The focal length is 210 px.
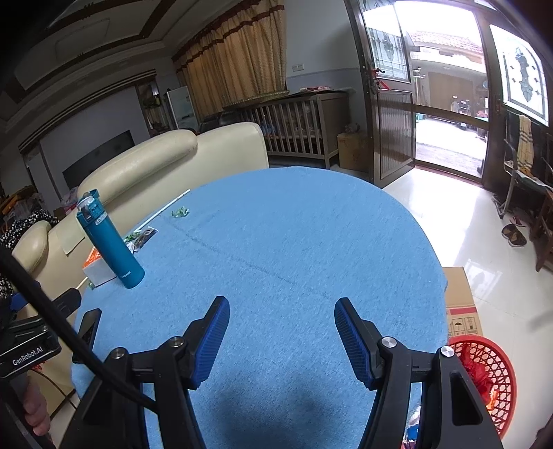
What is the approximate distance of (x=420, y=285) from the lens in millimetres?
270

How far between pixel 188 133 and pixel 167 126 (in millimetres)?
4263

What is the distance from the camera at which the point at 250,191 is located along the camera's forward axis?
629 millimetres

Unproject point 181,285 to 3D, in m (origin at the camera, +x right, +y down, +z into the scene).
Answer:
(-0.187, 0.080, 0.370)

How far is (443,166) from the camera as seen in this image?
182.2 cm

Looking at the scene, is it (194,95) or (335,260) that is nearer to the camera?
(335,260)

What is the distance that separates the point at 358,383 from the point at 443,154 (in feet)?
10.037

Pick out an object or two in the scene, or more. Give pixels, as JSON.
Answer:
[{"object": "brown cardboard box", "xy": [459, 304]}, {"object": "red plastic basket", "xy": [487, 376]}]

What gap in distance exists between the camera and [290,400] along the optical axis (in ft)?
0.629

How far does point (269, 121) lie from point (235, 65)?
5.159ft

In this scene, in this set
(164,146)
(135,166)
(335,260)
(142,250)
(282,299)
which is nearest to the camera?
(282,299)

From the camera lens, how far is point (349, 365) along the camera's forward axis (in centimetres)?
21.1

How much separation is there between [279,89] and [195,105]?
228.4cm

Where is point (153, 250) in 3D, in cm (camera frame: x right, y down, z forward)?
(-33.1, 1.9, 48.5)

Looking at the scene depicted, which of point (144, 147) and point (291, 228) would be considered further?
point (144, 147)

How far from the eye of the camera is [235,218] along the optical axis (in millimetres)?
520

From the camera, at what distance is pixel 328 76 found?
1.911 m

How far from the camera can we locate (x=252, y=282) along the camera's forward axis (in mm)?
347
